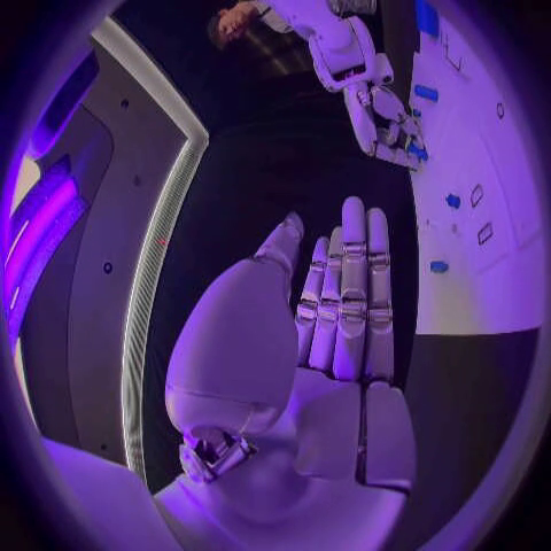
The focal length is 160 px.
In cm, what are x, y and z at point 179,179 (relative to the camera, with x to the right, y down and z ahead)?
(-90.5, -70.4, 115.4)

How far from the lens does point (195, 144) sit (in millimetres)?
1267

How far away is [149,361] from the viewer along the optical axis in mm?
856

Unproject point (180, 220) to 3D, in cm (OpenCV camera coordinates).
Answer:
(-79.9, -35.9, 109.9)

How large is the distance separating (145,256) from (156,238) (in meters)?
0.150

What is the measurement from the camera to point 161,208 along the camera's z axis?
104.1cm

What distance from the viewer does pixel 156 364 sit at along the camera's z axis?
0.823 metres

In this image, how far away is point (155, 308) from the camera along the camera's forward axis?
37.63 inches

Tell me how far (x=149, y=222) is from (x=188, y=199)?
36.9cm

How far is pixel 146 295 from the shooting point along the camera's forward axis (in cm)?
92.0

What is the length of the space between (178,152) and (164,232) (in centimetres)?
72.5

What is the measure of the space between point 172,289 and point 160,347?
34.0 centimetres

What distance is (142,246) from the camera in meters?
0.942

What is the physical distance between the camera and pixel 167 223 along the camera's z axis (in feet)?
3.490

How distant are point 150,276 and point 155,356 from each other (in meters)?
0.482

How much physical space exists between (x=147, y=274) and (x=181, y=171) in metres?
0.817

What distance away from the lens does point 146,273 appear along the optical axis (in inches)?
36.81

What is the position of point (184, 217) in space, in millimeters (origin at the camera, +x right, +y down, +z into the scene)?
(-762, -377, 1092)
